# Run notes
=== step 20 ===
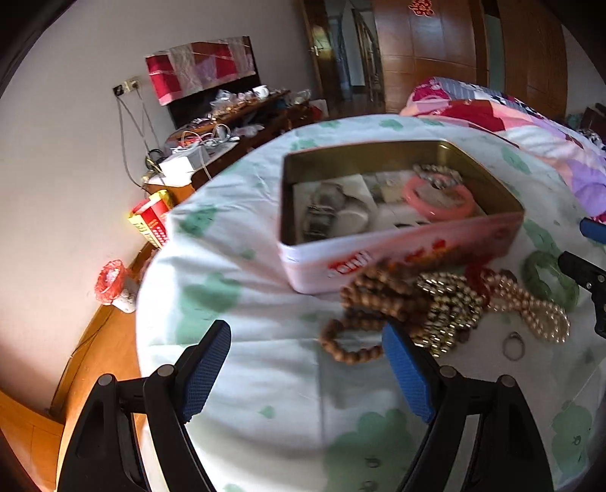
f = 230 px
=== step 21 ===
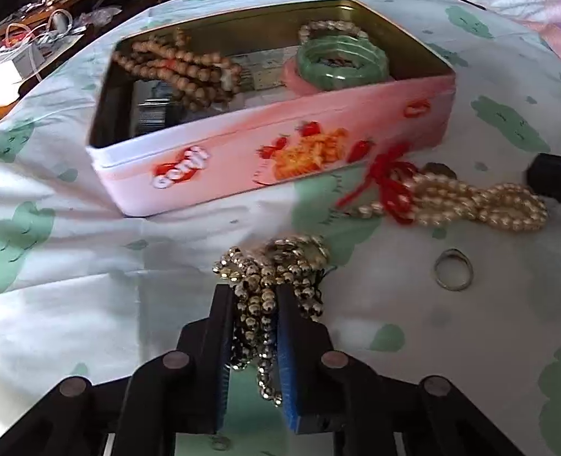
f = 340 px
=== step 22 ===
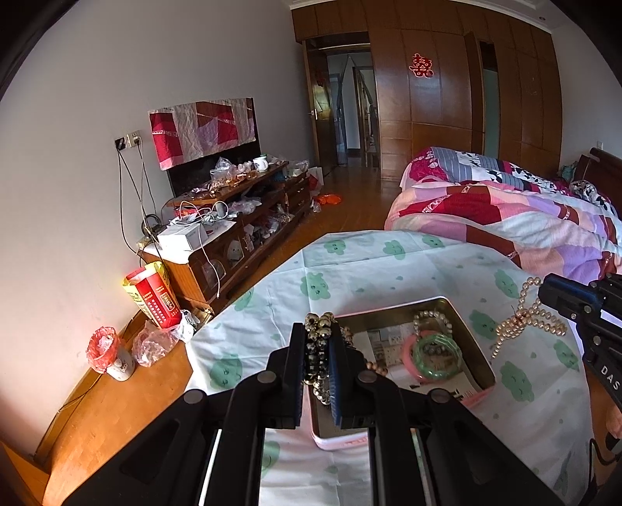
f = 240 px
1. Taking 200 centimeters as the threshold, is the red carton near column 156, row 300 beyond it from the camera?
no
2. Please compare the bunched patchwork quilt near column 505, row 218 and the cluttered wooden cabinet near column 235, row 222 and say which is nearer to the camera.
the bunched patchwork quilt
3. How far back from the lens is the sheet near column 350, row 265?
43.5 centimeters
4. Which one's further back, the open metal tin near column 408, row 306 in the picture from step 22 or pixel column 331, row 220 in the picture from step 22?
pixel column 331, row 220 in the picture from step 22
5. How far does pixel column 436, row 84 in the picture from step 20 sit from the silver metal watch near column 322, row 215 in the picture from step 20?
135.8 centimeters
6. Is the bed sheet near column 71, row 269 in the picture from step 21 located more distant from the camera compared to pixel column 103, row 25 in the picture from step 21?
no
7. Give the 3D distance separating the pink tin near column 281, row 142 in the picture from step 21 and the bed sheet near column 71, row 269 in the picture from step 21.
11.4 centimeters
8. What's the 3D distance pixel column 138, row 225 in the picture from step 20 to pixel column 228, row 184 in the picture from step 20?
107.3 centimeters
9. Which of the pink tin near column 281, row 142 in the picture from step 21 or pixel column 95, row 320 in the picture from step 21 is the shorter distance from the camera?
pixel column 95, row 320 in the picture from step 21
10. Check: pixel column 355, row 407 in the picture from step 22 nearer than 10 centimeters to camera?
yes
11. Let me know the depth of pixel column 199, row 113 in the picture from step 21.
19.0 centimeters
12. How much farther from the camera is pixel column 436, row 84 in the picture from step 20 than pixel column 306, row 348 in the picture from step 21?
78.2 centimeters
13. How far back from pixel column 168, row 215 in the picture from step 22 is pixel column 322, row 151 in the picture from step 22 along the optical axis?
184.9 centimeters
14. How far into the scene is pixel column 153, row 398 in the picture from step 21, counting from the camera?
6.2 centimeters
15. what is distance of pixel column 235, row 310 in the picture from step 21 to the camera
10.8 centimeters
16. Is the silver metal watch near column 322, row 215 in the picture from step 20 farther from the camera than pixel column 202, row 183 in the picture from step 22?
no
